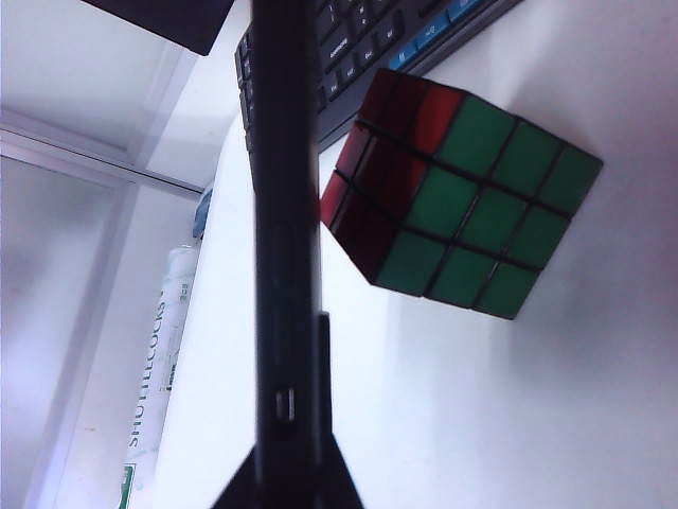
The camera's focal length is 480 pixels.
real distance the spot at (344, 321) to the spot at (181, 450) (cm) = 29.1
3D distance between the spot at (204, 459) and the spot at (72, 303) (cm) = 44.7
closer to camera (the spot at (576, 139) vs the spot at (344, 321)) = spot at (576, 139)
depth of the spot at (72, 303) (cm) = 72.4
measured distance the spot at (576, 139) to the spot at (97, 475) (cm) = 74.6
